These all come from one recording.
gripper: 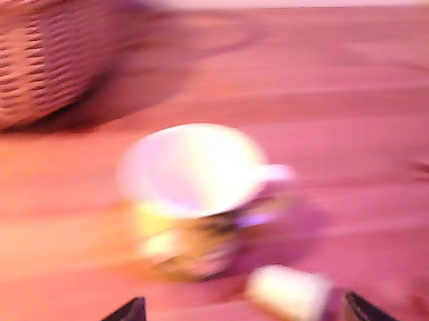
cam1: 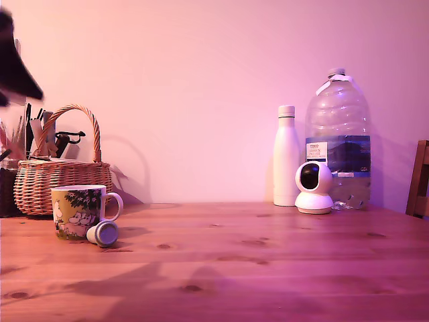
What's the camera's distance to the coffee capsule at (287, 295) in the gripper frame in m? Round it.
Approx. 0.34m.
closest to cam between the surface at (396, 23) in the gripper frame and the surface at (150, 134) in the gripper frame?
The surface at (150, 134) in the gripper frame.
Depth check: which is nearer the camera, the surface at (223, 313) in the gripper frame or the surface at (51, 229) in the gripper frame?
The surface at (223, 313) in the gripper frame.
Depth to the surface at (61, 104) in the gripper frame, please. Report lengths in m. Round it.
Approx. 0.50m.
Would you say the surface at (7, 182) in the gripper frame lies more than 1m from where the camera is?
No.
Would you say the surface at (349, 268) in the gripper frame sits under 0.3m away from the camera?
No.
